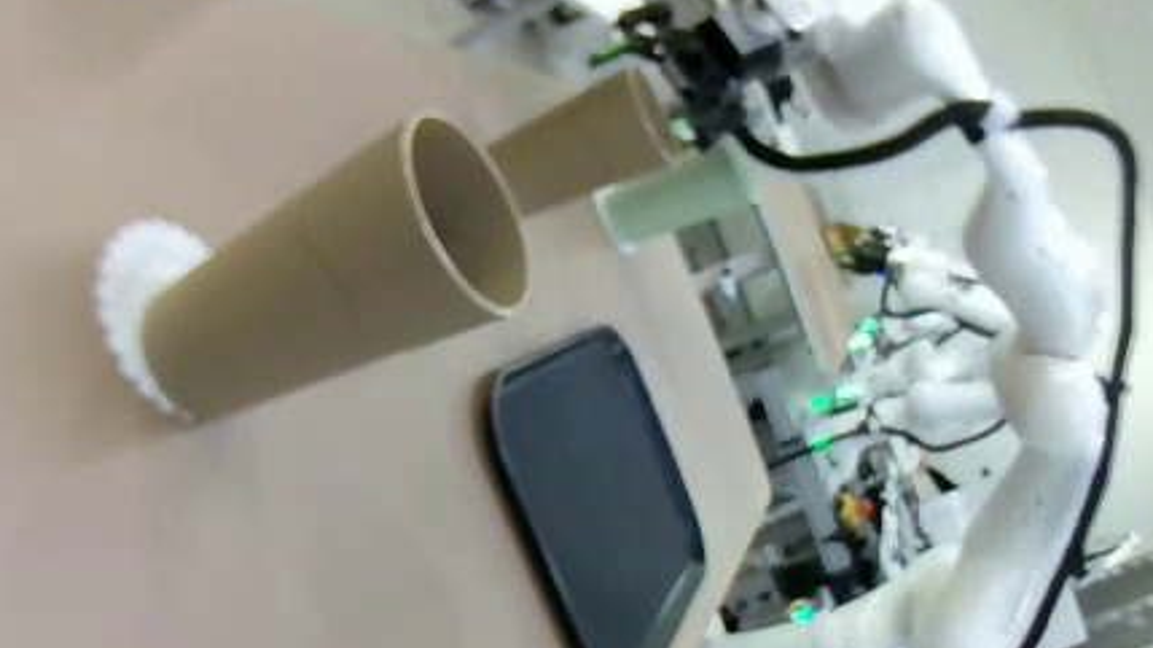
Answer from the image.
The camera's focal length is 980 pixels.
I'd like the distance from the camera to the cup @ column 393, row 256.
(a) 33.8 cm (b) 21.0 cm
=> (a) 33.8 cm
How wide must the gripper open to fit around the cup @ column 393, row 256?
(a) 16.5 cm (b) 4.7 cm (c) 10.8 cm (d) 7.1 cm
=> (d) 7.1 cm
